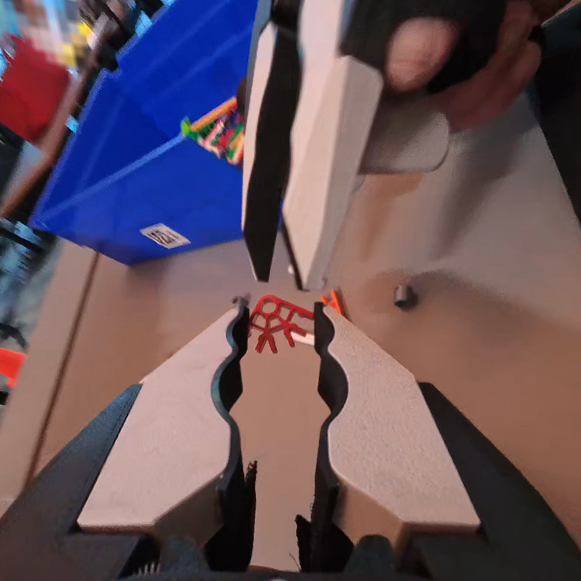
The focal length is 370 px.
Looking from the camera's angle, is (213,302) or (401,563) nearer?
(401,563)

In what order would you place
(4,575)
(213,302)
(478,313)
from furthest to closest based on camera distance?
(213,302)
(478,313)
(4,575)

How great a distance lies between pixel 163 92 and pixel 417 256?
389mm

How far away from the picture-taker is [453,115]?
6.87 inches

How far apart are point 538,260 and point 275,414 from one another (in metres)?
0.16

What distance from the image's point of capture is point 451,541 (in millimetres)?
55

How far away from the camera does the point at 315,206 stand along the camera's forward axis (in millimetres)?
120

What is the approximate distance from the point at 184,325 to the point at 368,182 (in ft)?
0.61

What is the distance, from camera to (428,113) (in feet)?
0.46

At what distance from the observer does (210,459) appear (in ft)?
0.23

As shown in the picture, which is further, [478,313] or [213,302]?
[213,302]

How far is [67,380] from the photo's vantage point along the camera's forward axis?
1.379 ft

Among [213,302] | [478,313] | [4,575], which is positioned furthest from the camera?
[213,302]

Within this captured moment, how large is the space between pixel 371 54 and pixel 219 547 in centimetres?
22.1

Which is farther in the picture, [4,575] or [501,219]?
[501,219]

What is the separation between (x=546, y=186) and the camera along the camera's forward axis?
0.615 feet

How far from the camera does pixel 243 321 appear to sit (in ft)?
0.41

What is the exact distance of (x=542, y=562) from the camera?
0.05 meters

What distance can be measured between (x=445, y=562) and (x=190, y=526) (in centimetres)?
4.3

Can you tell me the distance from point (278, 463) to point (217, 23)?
0.39m

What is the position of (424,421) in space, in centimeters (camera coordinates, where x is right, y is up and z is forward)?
(3.0, -3.0, 7.9)

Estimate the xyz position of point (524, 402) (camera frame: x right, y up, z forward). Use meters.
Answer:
(0.094, -0.046, 0.146)

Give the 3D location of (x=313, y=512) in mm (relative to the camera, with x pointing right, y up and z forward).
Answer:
(11, -111, 168)
